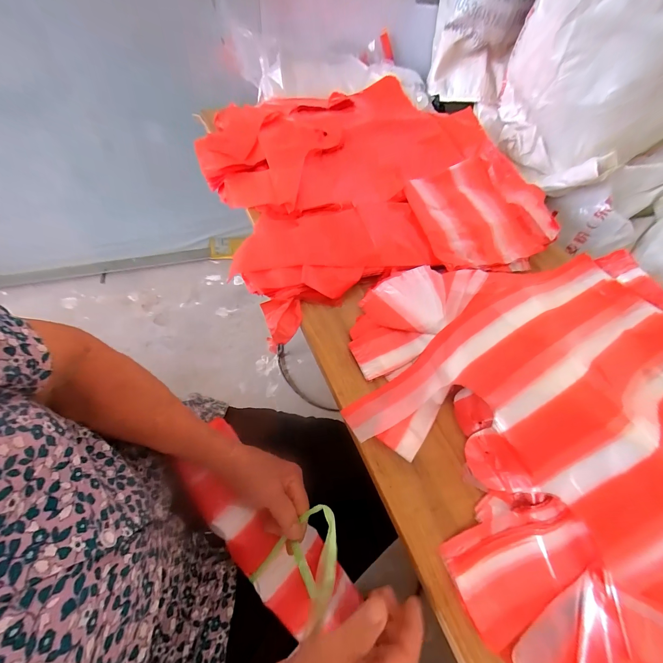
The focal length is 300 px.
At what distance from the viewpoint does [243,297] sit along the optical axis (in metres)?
0.894

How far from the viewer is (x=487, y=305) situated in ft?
1.154

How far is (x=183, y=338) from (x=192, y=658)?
2.204ft

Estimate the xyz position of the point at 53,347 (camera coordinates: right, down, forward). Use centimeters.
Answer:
(-24.6, 1.4, 26.1)

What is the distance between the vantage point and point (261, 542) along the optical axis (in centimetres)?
33.3

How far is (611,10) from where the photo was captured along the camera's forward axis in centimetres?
42.6

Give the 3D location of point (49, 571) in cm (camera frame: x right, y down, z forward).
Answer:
(-17.6, 15.0, 18.5)

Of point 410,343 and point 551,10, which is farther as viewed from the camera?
point 551,10

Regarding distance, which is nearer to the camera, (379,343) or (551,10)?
(379,343)

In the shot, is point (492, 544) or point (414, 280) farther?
point (414, 280)

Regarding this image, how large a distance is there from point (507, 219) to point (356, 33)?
0.493 meters

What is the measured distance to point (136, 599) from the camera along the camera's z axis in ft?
0.760

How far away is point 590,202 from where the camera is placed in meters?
0.562

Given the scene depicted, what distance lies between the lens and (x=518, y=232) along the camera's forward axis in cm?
46.3

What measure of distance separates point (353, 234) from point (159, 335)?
25.93 inches

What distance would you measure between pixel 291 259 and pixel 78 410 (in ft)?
0.907

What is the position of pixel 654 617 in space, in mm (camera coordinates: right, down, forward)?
(259, 229, 237)

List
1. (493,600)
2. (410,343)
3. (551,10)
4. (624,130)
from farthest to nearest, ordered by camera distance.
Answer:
(624,130), (551,10), (410,343), (493,600)

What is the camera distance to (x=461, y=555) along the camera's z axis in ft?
0.876

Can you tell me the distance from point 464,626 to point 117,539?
11.19 inches

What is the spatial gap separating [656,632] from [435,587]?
0.555ft

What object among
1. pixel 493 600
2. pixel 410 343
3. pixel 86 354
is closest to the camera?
pixel 493 600

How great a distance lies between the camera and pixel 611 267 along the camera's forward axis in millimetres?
419
